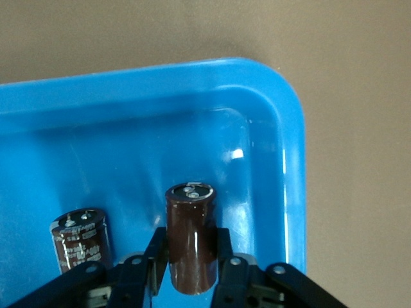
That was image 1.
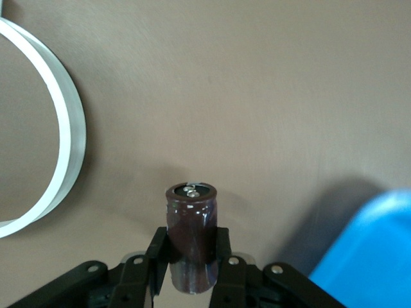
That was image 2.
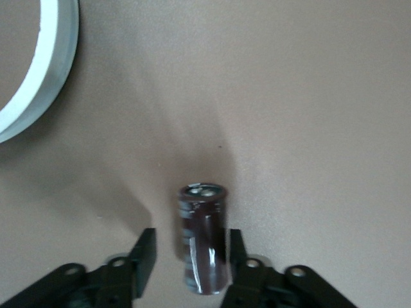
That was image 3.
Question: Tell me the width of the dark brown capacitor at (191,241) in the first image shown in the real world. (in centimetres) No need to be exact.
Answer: 3 cm

